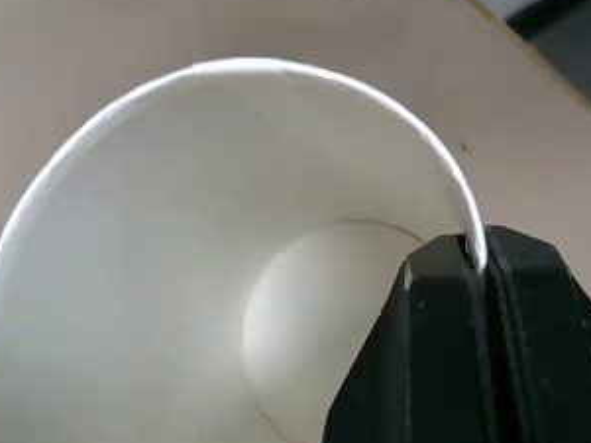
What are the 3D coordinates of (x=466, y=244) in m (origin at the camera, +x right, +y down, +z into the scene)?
(0.020, 0.003, 0.088)

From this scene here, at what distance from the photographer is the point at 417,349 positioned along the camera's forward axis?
0.069 meters

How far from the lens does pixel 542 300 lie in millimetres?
73

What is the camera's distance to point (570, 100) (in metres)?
0.327

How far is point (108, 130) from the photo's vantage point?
4.15 inches

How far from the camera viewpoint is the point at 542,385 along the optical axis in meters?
0.065

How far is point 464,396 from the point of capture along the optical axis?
0.066 meters

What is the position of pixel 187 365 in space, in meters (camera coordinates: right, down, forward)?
(-0.019, 0.026, 0.145)

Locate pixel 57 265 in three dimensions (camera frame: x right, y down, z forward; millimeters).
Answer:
(-33, 6, 113)

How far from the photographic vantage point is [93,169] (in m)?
0.109

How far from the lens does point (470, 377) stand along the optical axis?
0.221 feet

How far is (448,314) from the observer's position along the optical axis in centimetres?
7.4
